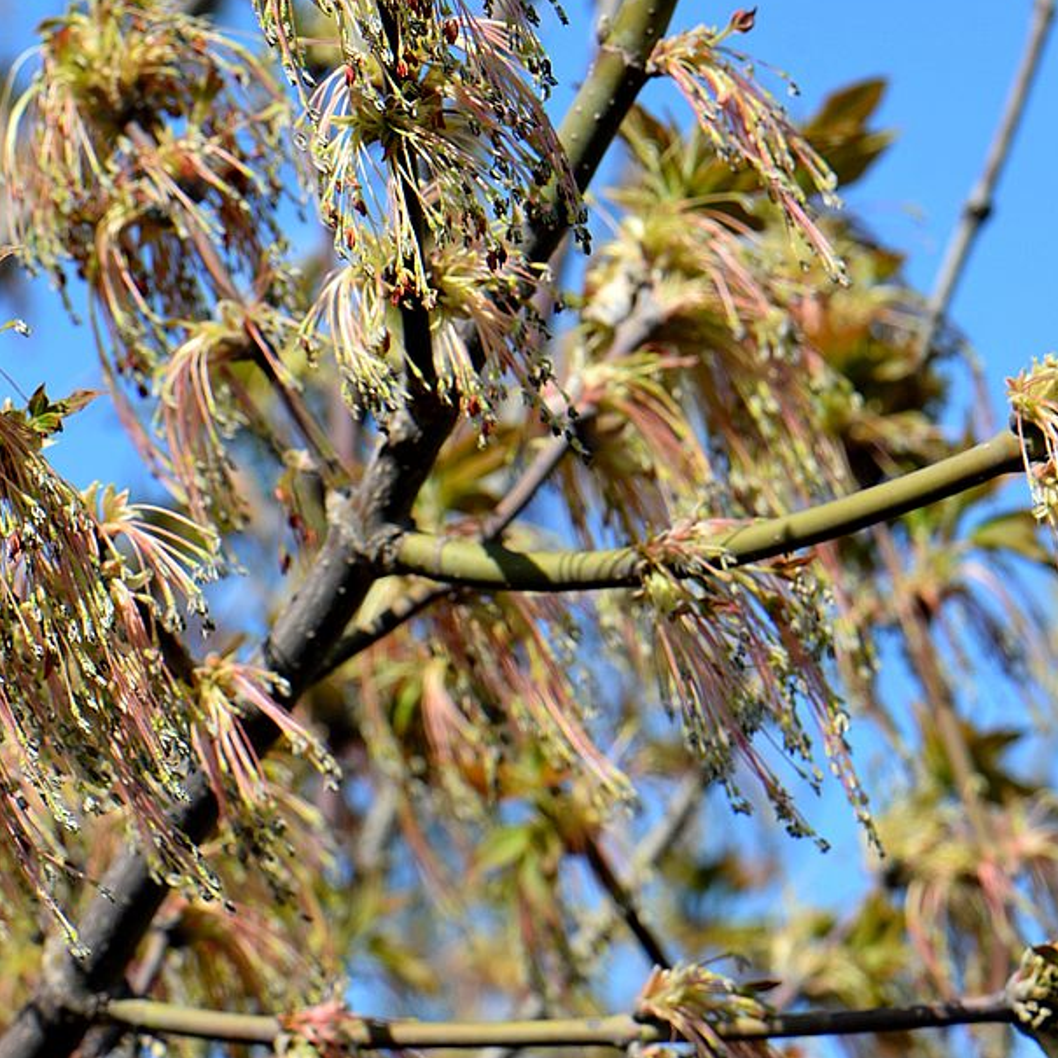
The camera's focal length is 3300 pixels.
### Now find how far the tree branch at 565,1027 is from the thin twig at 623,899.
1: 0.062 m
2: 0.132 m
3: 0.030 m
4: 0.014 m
2: 0.132 m

